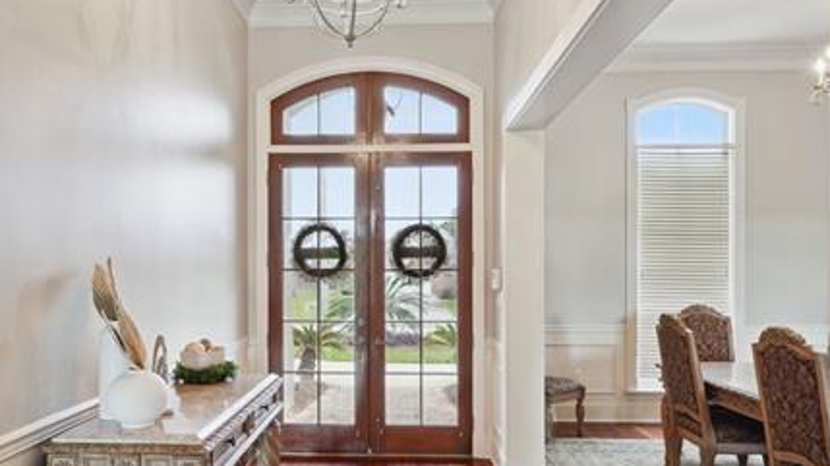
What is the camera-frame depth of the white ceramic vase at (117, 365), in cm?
240.2
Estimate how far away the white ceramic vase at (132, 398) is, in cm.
227.5
